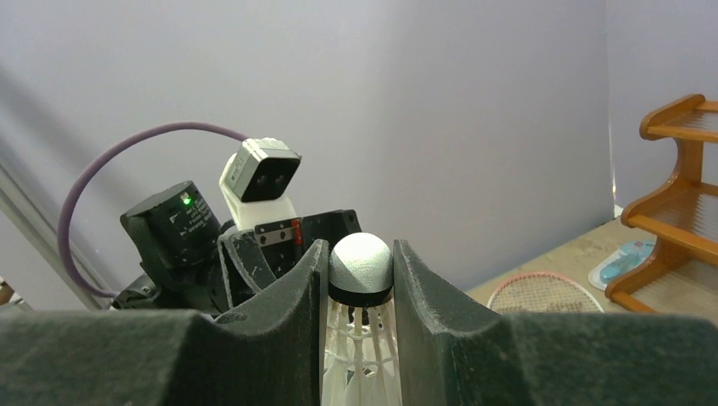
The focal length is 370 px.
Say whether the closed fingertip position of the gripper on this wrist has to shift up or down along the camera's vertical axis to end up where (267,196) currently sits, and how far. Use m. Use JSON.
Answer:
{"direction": "up", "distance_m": 0.025}

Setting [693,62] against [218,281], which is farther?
[693,62]

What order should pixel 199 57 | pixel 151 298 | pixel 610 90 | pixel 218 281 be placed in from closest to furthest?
pixel 218 281 → pixel 151 298 → pixel 199 57 → pixel 610 90

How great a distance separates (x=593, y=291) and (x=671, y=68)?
1.316 ft

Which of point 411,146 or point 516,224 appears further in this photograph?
point 516,224

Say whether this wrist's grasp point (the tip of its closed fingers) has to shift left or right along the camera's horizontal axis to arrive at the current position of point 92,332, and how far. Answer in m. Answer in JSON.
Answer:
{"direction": "left", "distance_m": 0.023}

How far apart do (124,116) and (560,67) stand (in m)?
0.773

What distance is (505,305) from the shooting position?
0.708m

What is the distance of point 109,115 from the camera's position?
0.561m

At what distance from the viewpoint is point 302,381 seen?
0.237ft

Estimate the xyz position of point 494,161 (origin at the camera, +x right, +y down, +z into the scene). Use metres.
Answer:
(0.259, -0.095, 0.741)

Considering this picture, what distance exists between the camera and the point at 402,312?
0.329 feet

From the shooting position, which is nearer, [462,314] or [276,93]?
[462,314]

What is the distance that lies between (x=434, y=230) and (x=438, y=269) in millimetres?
94

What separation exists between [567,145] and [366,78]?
0.456 m

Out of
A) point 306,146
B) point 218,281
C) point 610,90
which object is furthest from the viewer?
point 610,90

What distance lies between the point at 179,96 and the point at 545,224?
773 millimetres

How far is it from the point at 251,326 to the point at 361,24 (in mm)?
620

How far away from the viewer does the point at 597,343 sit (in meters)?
0.032

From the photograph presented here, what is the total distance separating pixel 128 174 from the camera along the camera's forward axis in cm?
60.0

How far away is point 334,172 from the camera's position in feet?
2.201

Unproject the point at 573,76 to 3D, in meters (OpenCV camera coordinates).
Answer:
(0.408, -0.260, 0.715)

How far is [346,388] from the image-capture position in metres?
0.151

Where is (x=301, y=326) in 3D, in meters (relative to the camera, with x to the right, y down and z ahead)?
(-0.013, 0.024, 0.075)

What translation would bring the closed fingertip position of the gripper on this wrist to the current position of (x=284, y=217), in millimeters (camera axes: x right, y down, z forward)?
(-63, -8, 142)

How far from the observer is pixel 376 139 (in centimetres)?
66.8

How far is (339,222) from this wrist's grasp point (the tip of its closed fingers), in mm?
166
